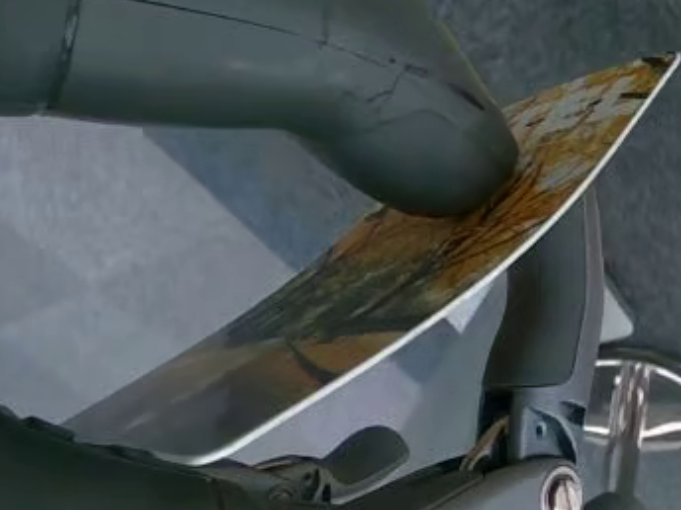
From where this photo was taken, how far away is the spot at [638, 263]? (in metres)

1.357 metres

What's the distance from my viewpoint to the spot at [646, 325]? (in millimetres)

1468 millimetres

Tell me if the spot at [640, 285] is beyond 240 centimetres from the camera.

nope

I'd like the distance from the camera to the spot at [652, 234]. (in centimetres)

130.0 centimetres

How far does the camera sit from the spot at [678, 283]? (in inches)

53.5 inches

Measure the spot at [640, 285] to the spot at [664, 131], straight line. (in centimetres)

34.1 centimetres

